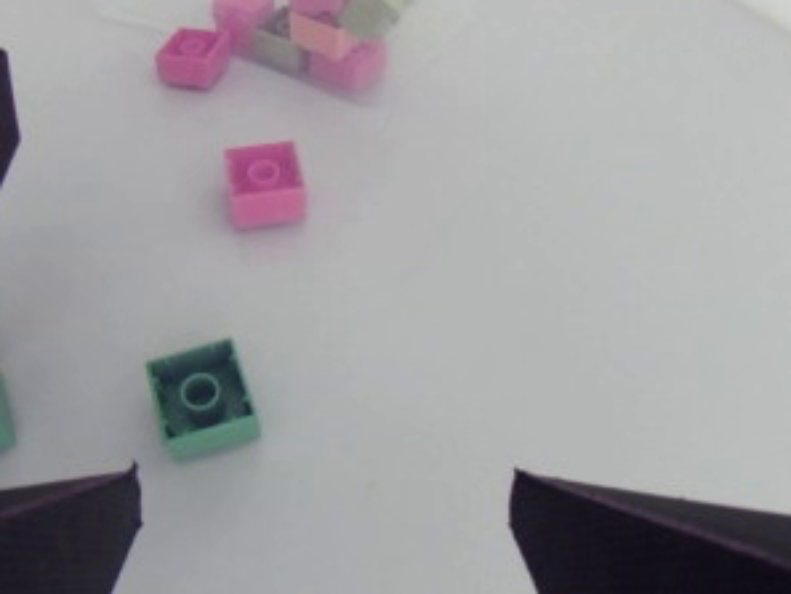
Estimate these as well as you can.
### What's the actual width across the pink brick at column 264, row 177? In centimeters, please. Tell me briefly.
The pink brick at column 264, row 177 measures 3.1 cm across.

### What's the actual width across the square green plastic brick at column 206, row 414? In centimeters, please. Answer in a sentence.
The square green plastic brick at column 206, row 414 measures 3.2 cm across.

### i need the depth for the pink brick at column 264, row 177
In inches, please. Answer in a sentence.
The z-distance from the camera to the pink brick at column 264, row 177 is 10.0 in.

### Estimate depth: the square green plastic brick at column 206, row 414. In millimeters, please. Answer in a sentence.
The camera sees the square green plastic brick at column 206, row 414 at a depth of 195 mm.

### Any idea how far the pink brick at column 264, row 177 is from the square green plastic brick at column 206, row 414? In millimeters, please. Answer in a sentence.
Measured point to point, the pink brick at column 264, row 177 and the square green plastic brick at column 206, row 414 are 111 mm apart.

